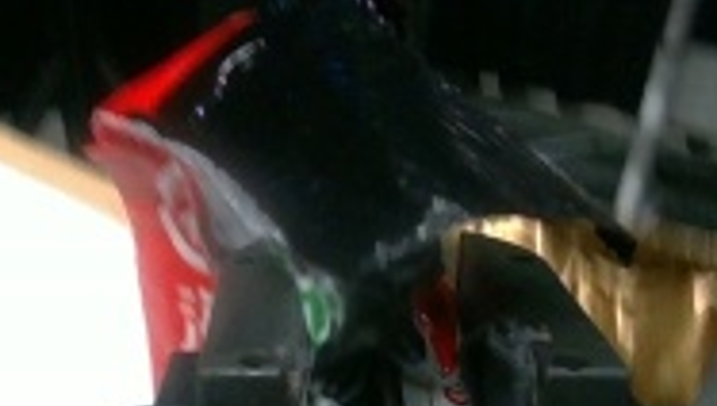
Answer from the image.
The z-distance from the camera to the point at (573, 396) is eight centimetres.
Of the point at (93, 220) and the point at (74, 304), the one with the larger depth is the point at (93, 220).
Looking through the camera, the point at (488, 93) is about two hundred twenty-eight centimetres away.
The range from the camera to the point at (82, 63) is one hundred sixty-three centimetres.
